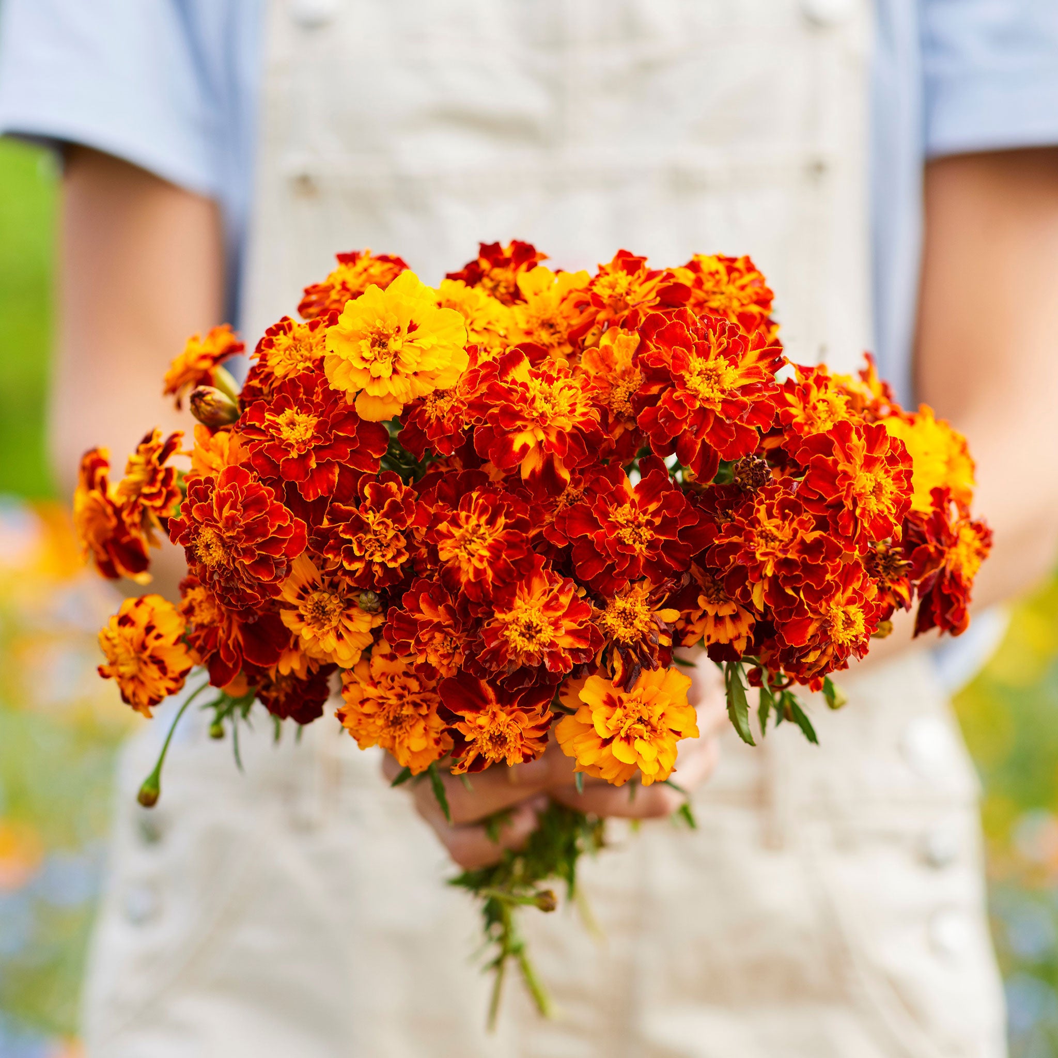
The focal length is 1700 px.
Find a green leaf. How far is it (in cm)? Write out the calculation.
Location: (737, 701)
Edges: (729, 662), (747, 744)
Size in pixels = √((747 - 729)² + (744 - 662)²) = 84 px
Actual size ≈ 2.9 cm
Depth = focal length × actual size / size in pixels = 1700 × 2.9 / 84 = 58.7 cm
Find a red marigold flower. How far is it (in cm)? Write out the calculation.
Location: (704, 388)
Edges: (686, 310), (715, 471)
Size in pixels = √((715 - 686)² + (471 - 310)²) = 164 px
Actual size ≈ 5.2 cm
Depth = focal length × actual size / size in pixels = 1700 × 5.2 / 164 = 53.9 cm
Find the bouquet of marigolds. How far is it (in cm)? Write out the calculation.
Location: (526, 527)
Edges: (88, 546), (970, 495)
Size in pixels = √((970 - 88)² + (546 - 495)²) = 883 px
Actual size ≈ 28.7 cm
Depth = focal length × actual size / size in pixels = 1700 × 28.7 / 883 = 55.3 cm
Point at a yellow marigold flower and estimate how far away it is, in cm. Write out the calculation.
Location: (394, 347)
Edges: (335, 388), (453, 309)
Size in pixels = √((453 - 335)² + (388 - 309)²) = 142 px
Actual size ≈ 4.6 cm
Depth = focal length × actual size / size in pixels = 1700 × 4.6 / 142 = 55.1 cm
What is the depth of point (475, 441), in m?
0.539
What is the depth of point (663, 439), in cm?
54.4
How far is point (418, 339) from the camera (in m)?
0.550
